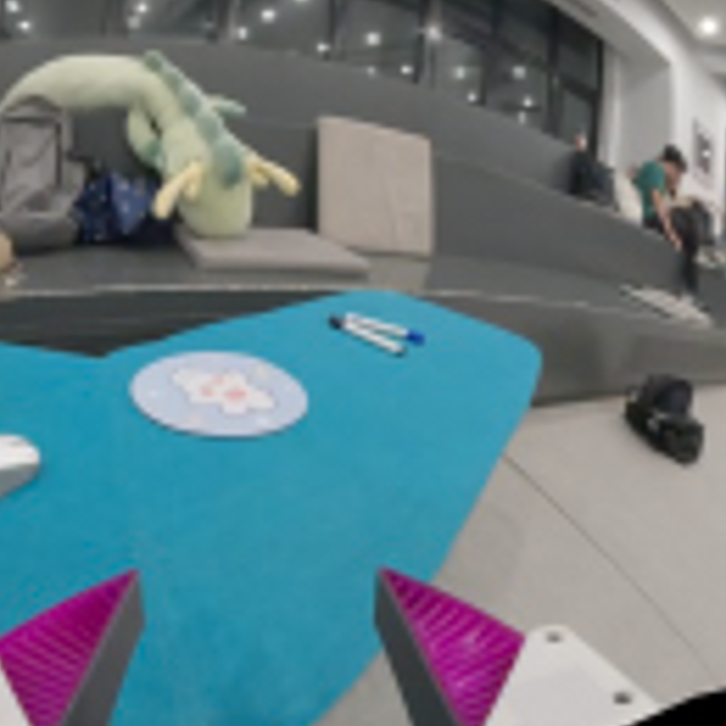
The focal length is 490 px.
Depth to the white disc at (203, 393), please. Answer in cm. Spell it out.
Fifty-two centimetres.
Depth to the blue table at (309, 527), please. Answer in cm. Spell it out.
Thirty-six centimetres.
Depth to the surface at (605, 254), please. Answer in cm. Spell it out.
Two hundred sixty-five centimetres.
